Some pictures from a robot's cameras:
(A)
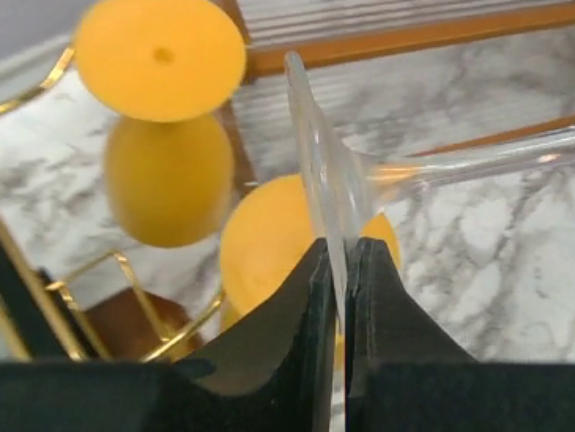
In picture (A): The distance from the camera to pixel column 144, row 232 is 16.1 in.
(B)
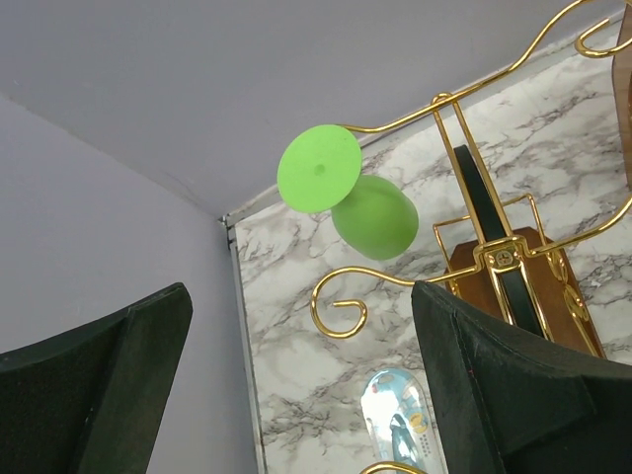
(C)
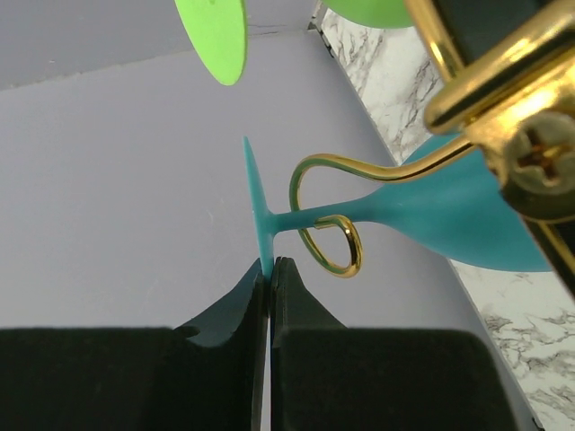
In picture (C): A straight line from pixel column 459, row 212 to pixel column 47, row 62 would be 19.9 in long.
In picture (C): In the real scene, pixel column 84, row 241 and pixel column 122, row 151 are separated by 4.8 in, point to point.
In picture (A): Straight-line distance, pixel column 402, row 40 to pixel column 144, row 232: 9.4 in.
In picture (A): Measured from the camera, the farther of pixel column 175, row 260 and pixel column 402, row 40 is pixel column 175, row 260.
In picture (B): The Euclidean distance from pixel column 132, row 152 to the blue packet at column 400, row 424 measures 20.8 in.
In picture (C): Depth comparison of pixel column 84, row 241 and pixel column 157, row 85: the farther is pixel column 157, row 85.
